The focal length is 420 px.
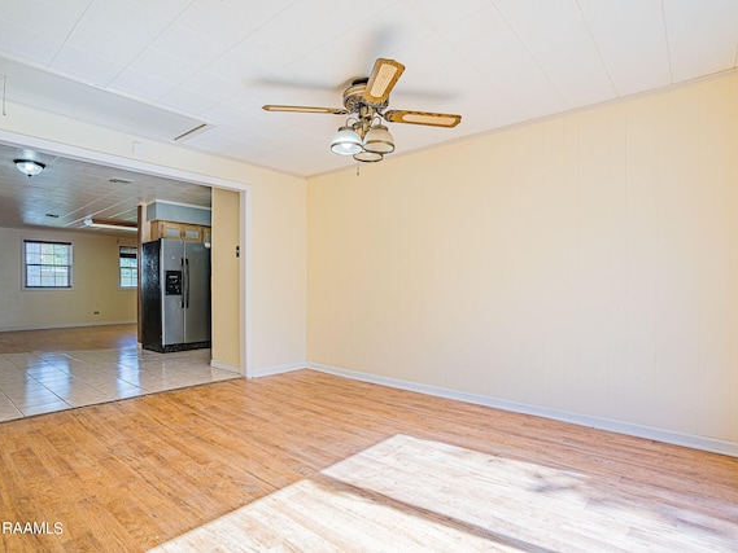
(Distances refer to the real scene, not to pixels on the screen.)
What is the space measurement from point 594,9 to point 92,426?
4.47m

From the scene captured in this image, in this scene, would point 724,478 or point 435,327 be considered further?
point 435,327

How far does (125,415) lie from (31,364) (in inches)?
138

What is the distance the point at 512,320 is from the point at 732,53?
7.80 feet

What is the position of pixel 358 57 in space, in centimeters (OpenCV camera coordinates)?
(-7, -143, 272)

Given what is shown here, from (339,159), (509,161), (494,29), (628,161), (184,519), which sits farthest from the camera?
(339,159)

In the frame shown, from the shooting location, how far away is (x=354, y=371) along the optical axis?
5.16m

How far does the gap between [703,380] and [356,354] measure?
11.1 ft

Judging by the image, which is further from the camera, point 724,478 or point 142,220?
point 142,220

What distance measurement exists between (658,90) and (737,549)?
2.92 metres

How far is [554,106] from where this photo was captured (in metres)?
3.43

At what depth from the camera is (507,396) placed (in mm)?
3863

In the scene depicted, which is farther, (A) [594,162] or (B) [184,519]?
(A) [594,162]

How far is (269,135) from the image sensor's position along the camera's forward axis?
418cm

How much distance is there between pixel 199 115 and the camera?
370cm

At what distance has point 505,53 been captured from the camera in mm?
2677

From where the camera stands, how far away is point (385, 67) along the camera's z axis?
7.53 feet

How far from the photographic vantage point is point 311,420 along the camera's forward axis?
140 inches

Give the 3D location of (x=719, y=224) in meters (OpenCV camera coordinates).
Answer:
(2.42, -0.36, 2.89)

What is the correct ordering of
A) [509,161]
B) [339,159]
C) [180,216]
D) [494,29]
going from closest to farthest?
[494,29], [509,161], [339,159], [180,216]

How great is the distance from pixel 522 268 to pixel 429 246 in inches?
40.7

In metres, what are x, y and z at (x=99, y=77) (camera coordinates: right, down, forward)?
(-1.95, -1.44, 2.99)

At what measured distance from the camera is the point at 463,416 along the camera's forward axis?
12.1 feet
